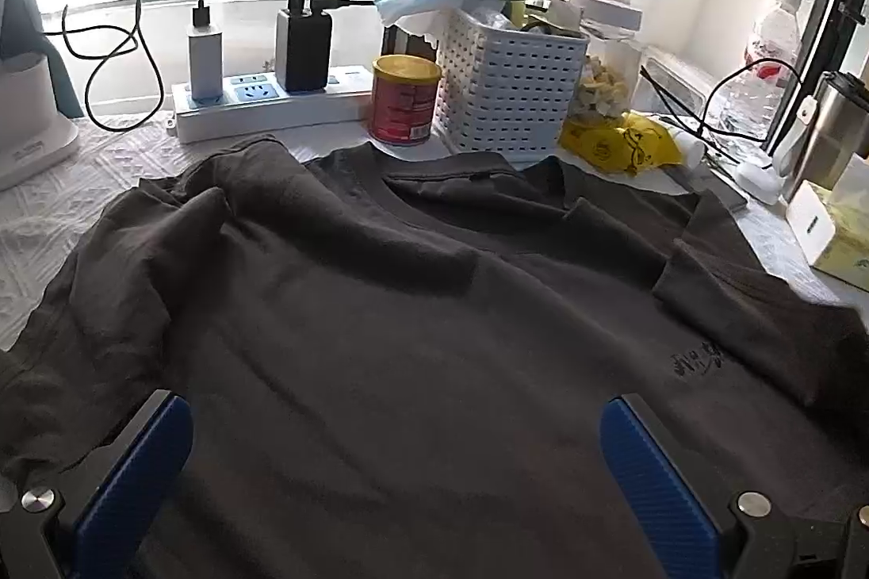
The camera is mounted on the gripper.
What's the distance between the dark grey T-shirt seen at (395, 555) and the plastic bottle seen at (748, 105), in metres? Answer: 0.596m.
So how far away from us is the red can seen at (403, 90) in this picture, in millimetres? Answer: 365mm.
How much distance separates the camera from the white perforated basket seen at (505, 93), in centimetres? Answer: 34.9cm.
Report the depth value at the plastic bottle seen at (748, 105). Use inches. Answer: 18.0in.
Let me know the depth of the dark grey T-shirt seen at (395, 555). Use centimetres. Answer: 16.1cm.
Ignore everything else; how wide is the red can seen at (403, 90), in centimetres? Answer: 5.1cm.
